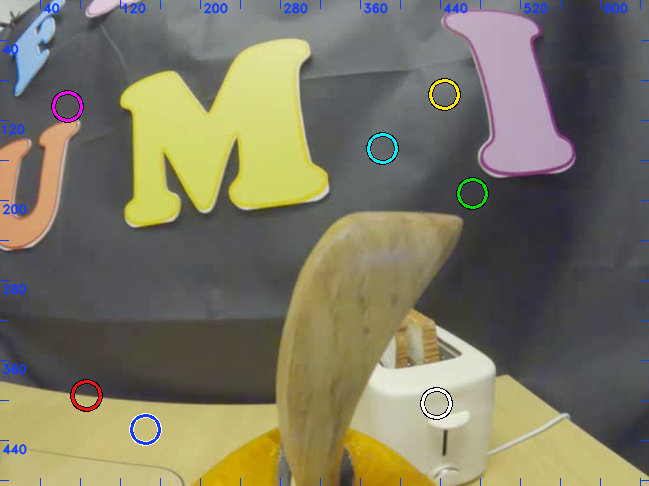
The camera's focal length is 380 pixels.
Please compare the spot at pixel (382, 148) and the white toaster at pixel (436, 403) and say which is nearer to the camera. white toaster at pixel (436, 403)
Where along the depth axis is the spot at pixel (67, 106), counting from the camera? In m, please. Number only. 0.623
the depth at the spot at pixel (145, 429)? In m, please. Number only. 0.444
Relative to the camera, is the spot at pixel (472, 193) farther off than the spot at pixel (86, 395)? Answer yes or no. No
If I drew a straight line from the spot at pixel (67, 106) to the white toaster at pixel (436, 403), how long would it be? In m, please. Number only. 0.878
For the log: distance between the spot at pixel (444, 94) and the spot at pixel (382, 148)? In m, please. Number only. 0.127
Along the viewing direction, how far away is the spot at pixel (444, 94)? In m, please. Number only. 0.467
